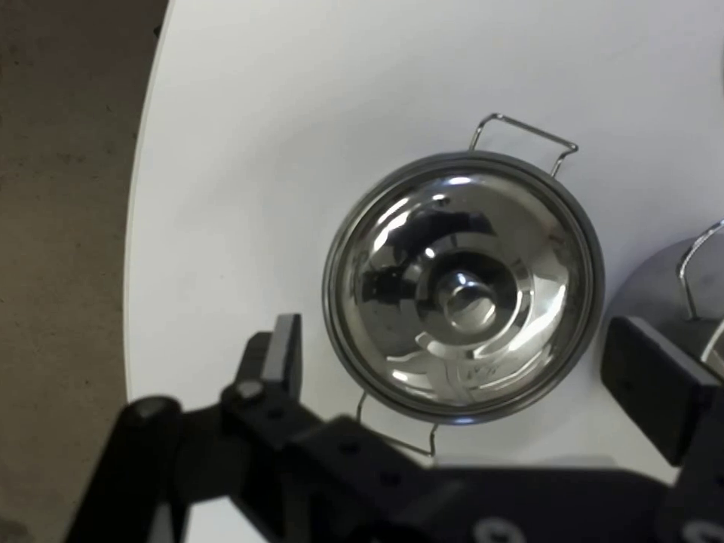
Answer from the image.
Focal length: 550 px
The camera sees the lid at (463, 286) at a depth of 19 cm.
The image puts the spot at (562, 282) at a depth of 19 cm.
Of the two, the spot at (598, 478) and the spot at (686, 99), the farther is the spot at (686, 99).
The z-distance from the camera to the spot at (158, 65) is 23 cm.
